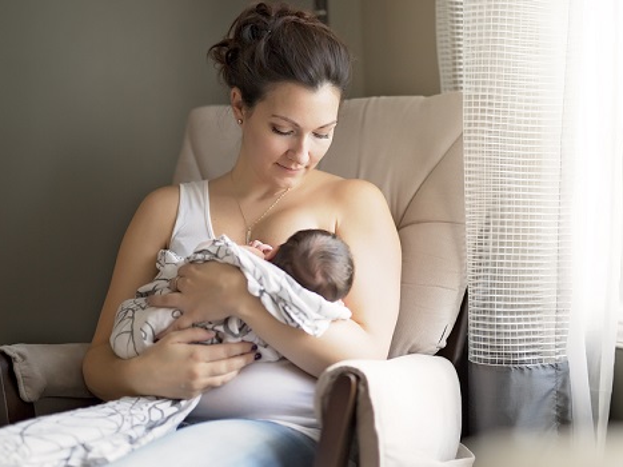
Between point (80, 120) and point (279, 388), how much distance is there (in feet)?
4.28

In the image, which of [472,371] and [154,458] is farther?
[472,371]

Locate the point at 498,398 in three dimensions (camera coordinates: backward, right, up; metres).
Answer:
(-1.94, 0.37, -0.32)

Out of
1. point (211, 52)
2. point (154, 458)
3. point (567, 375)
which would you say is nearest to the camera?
point (154, 458)

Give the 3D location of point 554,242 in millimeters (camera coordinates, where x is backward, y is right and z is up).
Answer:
(-1903, 469, -17)

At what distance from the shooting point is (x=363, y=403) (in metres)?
1.53

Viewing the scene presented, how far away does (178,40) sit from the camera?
2.86m

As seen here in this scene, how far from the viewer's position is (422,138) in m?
2.17

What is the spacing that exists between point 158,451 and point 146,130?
1.45 metres

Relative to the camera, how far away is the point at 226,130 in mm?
2476

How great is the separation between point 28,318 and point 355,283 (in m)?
1.27

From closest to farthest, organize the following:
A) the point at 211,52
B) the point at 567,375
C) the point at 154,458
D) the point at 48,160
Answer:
the point at 154,458 < the point at 567,375 < the point at 211,52 < the point at 48,160

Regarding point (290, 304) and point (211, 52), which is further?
point (211, 52)

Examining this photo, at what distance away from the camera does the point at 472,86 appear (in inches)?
77.4

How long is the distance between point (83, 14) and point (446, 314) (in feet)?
4.60

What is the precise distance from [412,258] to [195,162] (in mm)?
694

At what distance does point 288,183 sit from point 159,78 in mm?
1027

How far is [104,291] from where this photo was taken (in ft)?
9.39

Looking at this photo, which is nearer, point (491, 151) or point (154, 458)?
point (154, 458)

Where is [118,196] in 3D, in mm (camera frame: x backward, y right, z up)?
(-2845, -562, 107)

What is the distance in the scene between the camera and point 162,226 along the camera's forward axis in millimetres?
2034

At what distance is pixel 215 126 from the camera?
248cm

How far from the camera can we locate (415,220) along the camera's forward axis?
2.12 metres
